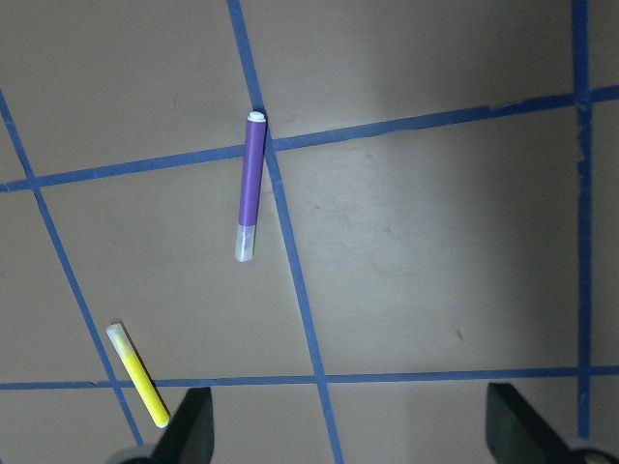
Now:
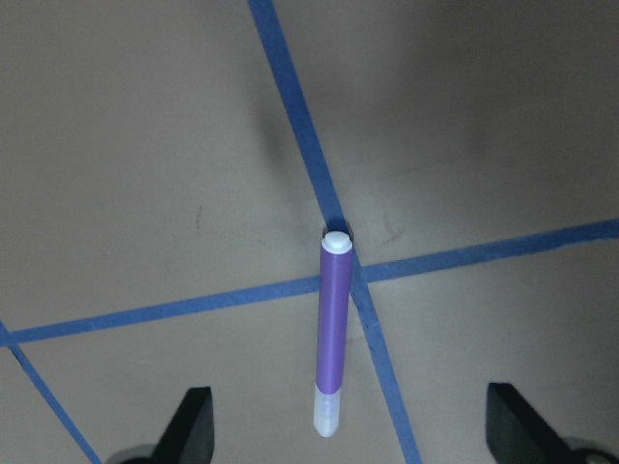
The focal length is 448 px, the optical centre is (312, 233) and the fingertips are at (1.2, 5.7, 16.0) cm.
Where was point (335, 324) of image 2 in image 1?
[251, 171]
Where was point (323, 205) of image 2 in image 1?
[251, 95]
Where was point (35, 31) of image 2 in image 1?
out of view
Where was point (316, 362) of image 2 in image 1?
[239, 206]
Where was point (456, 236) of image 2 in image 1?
[328, 122]
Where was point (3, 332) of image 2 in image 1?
[31, 176]
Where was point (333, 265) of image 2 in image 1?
[252, 129]
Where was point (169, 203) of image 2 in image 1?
[159, 87]
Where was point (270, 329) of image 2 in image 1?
[212, 182]
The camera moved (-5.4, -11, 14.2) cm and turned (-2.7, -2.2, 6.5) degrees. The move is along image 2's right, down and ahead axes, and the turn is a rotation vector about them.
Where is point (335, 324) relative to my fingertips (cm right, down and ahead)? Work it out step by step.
Match in image 1: (251, 171)
Lens distortion: small
With the camera's turn undone = (251, 171) rotated by (2.7, 2.2, -6.5) degrees = (260, 156)
Parallax in y = 156 - 324 = -168 px
Pixels from centre = 156 - 233 = -77 px
Depth = (focal length * move down - pixels from centre * move ahead) / parallax = (448 * (-11) - (-77) * 14.2) / (-168) = (-4928 - (-1093.4)) / (-168) = -3834.6 / (-168) = 22.8 cm
Right of the camera = (x - centre x) * depth / focal length = (335 - 312) * 22.8 / 448 = 1.2 cm
Down from the camera = (y - centre y) * depth / focal length = (324 - 233) * 22.8 / 448 = 4.6 cm
Offset = (right, down, depth) - fingertips = (1.2, 4.6, 22.8) - (1.2, 5.7, 16.0) = (0.0, -1.1, 6.8) cm
Between the fingers? no
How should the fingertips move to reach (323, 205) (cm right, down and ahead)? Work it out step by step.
Match in image 1: (251, 95)
Lens distortion: small
With the camera's turn undone = (251, 95) rotated by (2.7, 2.2, -6.5) degrees = (251, 79)
Parallax in y = 79 - 205 = -126 px
Pixels from centre = 79 - 233 = -154 px
Depth = (focal length * move down - pixels from centre * move ahead) / parallax = (448 * (-11) - (-154) * 14.2) / (-126) = (-4928 - (-2186.8)) / (-126) = -2741.2 / (-126) = 21.8 cm
Right of the camera = (x - centre x) * depth / focal length = (323 - 312) * 21.8 / 448 = 0.5 cm
Down from the camera = (y - centre y) * depth / focal length = (205 - 233) * 21.8 / 448 = -1.4 cm
Offset = (right, down, depth) - fingertips = (0.5, -1.4, 21.8) - (1.2, 5.7, 16.0) = (-0.7, -7.1, 5.8) cm
Between the fingers? no
